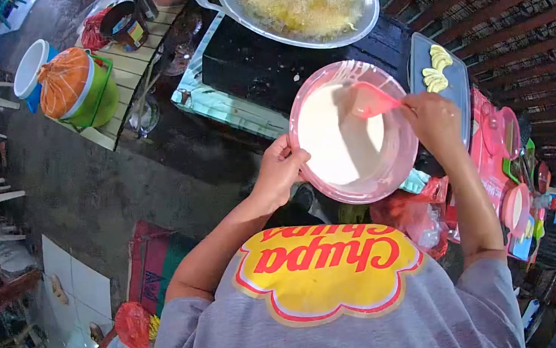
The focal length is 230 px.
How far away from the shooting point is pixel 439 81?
413 millimetres

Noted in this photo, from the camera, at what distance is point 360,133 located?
0.431m

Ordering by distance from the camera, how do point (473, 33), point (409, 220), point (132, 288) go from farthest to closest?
1. point (132, 288)
2. point (473, 33)
3. point (409, 220)

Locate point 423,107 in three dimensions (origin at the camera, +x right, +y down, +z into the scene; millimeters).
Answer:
(203, -92, 268)

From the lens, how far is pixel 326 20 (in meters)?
0.364

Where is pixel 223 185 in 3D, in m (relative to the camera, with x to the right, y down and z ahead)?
(-0.297, 0.064, 1.241)

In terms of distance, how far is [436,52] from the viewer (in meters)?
0.421

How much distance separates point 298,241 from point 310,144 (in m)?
0.237

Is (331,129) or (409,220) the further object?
(409,220)

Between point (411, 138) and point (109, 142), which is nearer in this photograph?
point (411, 138)

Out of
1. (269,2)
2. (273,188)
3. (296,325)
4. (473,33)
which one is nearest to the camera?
(296,325)

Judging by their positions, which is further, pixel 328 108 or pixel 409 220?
pixel 409 220

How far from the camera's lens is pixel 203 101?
0.504 m

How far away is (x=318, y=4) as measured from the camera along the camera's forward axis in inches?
14.23

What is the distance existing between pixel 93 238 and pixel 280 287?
1.586 metres

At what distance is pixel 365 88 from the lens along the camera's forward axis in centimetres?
38.4

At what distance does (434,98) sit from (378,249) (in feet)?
0.727

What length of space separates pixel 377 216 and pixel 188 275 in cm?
69.6

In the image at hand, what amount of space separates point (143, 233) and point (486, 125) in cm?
176.2

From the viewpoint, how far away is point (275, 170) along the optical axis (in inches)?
12.68

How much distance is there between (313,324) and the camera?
16.2 centimetres

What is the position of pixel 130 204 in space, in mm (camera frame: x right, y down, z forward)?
(-849, 179, 1124)

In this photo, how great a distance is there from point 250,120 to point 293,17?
0.827 ft
